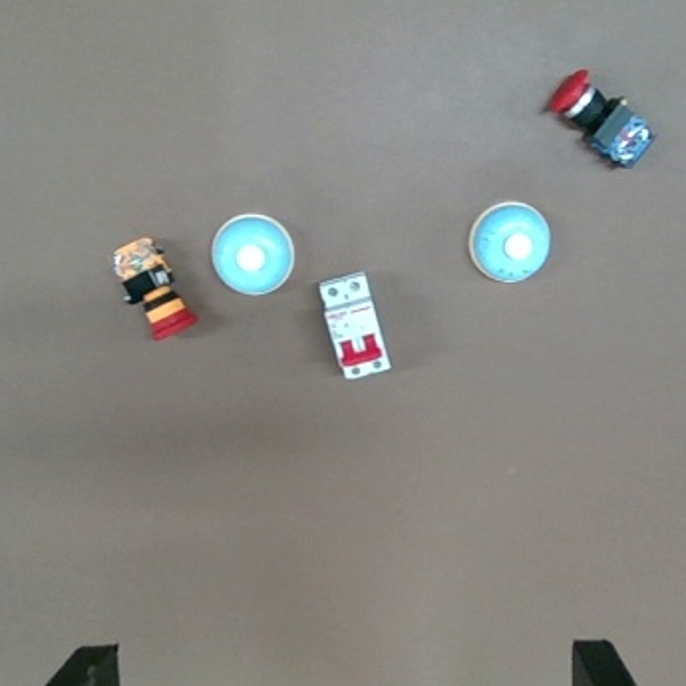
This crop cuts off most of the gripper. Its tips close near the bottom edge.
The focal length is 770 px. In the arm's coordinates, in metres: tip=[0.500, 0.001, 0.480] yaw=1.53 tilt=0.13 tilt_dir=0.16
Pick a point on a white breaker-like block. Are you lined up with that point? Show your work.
White breaker-like block: at (358, 343)
Where the gripper would land: (360, 320)
Gap right in the picture ~ -0.001 m
Gap up in the picture ~ -0.016 m
Picture right, in the arm's axes = (cos(yaw), sin(yaw)) = (cos(1.53), sin(1.53)) = (0.041, 0.999)
Picture up, in the arm's axes = (-sin(yaw), cos(yaw)) = (-0.999, 0.041)
Move = gap right * picture right + gap up * picture up = -0.001 * (0.041, 0.999) + (-0.016) * (-0.999, 0.041) = (0.016, -0.002) m
Goal = tip + move = (0.500, 0.001) + (0.016, -0.002) = (0.516, -0.001) m
Distance to move = sqrt(0.016**2 + (-0.002)**2) = 0.016 m
Lined up (within 0.02 m)? 0.016 < 0.02, so yes
